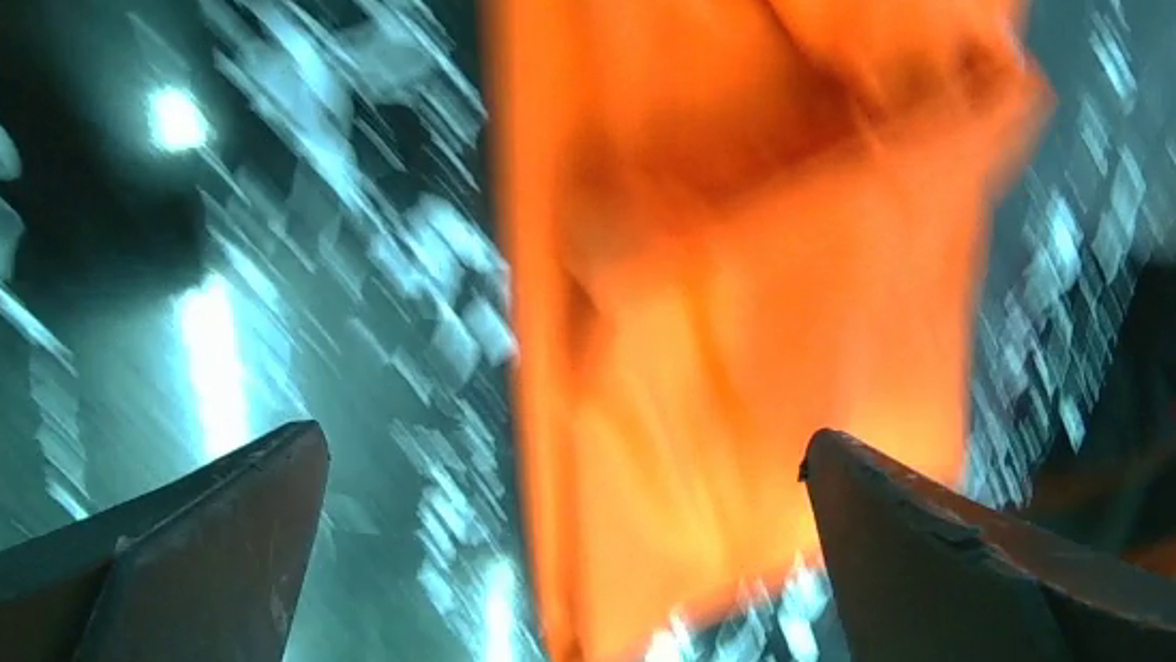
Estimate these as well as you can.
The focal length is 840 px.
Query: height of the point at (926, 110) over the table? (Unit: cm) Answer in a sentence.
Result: Relative to the table, the height of the point at (926, 110) is 2.2 cm.
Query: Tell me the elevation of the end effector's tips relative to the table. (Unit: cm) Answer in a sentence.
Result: To bring its tips level with the table, the hand must descend 7.3 cm.
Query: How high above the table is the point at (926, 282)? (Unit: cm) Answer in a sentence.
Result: The point at (926, 282) is 1.6 cm above the table.
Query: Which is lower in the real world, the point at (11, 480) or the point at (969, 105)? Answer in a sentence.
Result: The one that's lower is the point at (11, 480).
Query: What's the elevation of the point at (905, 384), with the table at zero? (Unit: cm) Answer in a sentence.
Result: Measured up from the table, the point at (905, 384) is at 1.9 cm.
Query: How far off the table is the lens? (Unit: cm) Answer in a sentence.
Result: The lens's height over the table is 18.0 cm.
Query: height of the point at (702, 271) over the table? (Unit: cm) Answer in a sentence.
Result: Relative to the table, the height of the point at (702, 271) is 1.5 cm.
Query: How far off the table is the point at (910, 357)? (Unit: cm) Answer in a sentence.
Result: The point at (910, 357) is 1.8 cm above the table.
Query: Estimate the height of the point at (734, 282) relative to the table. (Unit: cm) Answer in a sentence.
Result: The point at (734, 282) is 1.6 cm above the table.
